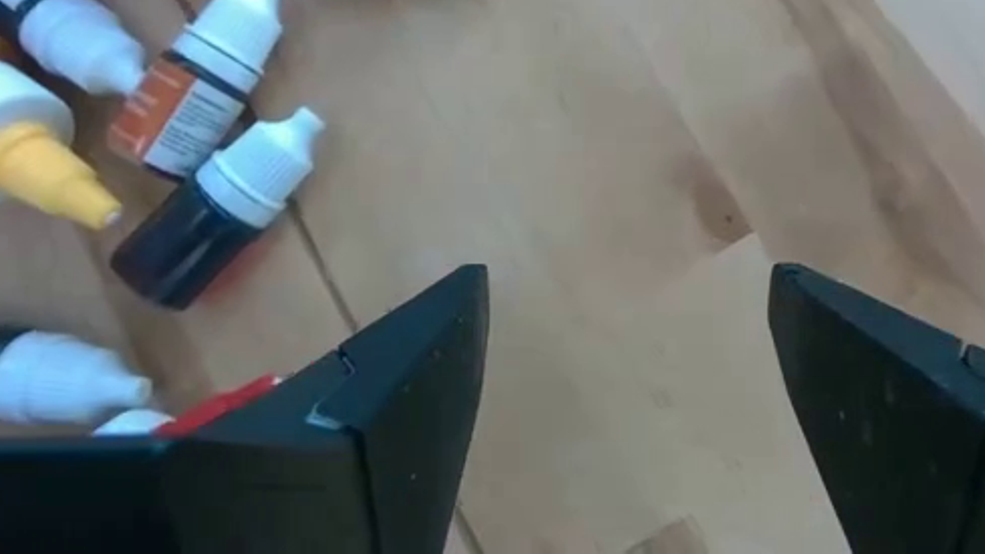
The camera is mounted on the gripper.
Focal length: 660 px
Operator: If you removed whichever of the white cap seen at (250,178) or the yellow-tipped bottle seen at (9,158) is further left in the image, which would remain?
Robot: The white cap.
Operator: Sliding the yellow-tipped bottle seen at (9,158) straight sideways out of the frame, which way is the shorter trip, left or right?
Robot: Left.
